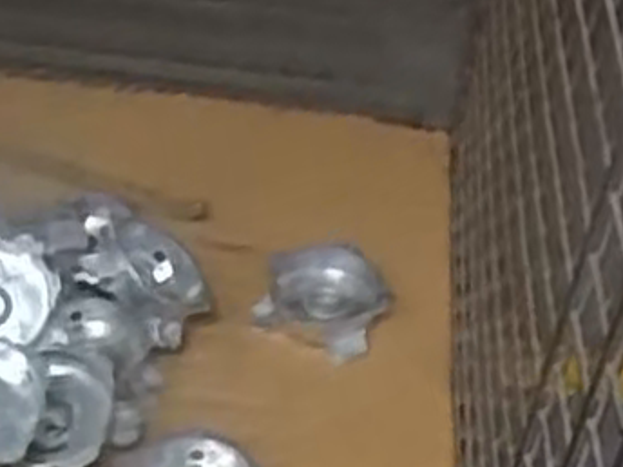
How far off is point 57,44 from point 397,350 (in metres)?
0.710

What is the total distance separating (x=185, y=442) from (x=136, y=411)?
66mm

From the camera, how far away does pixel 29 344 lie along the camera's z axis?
122.4 cm

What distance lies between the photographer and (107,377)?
1239mm

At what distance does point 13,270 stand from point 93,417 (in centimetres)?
17.4

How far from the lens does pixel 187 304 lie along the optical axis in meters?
1.320

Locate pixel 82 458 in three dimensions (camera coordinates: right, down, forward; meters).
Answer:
(-0.218, 0.215, 1.195)

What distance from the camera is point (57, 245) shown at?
4.313ft

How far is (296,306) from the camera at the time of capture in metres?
1.382

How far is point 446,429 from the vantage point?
52.22 inches

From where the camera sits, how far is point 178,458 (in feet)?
3.955

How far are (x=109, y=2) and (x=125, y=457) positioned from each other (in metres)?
0.658

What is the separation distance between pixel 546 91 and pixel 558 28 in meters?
0.051

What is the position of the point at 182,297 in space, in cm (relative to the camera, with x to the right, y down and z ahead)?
(-13.7, 6.8, 133.3)

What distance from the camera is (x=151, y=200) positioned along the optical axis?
144.5cm

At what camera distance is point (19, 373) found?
3.943 ft

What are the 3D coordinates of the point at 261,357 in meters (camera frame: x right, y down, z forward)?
(-0.053, 0.133, 1.345)
